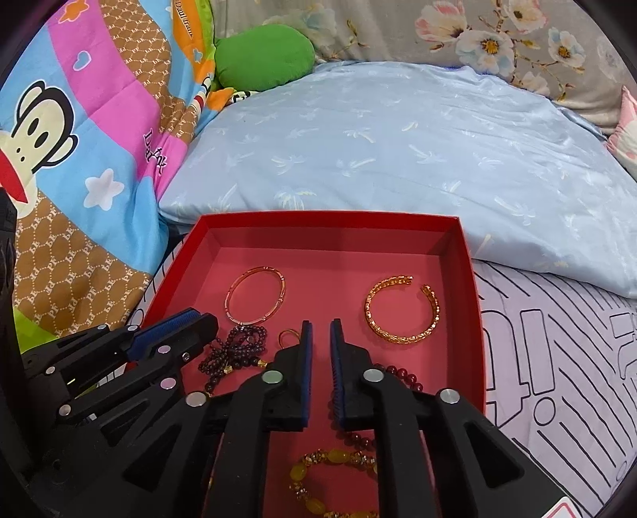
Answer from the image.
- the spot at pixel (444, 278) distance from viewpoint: 19.0 cm
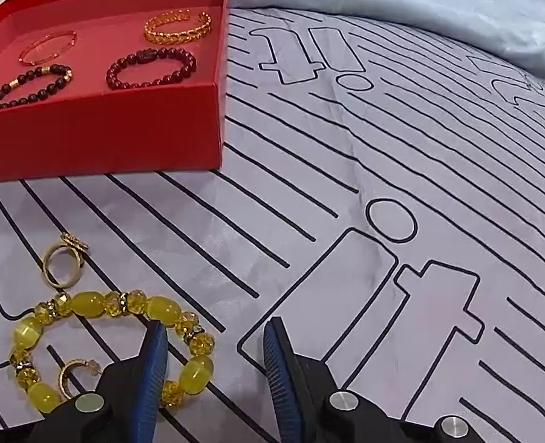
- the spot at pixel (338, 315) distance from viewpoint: 14.1 cm
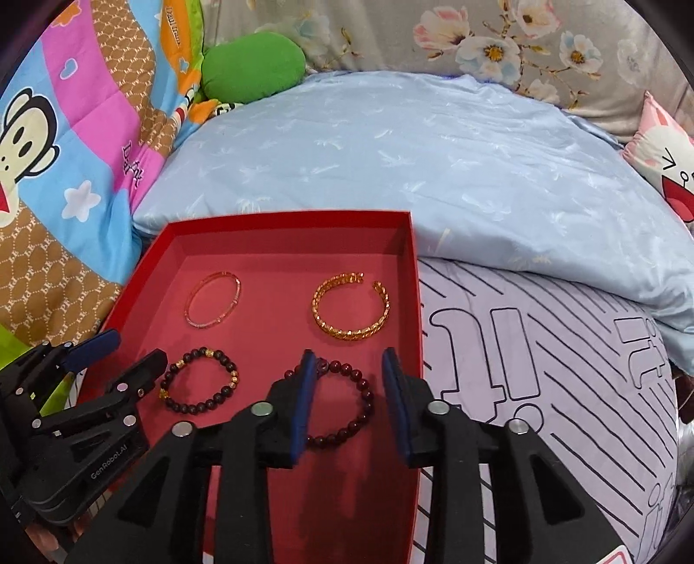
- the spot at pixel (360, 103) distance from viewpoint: 45.5 cm
